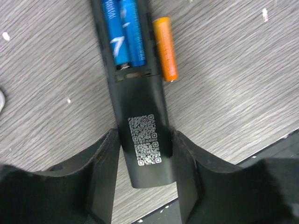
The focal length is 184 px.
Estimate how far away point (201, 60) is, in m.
0.136
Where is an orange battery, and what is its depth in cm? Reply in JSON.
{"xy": [166, 49], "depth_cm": 12.3}
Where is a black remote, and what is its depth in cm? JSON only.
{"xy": [140, 117], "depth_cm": 13.0}
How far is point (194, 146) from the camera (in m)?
0.107
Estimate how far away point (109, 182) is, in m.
0.109
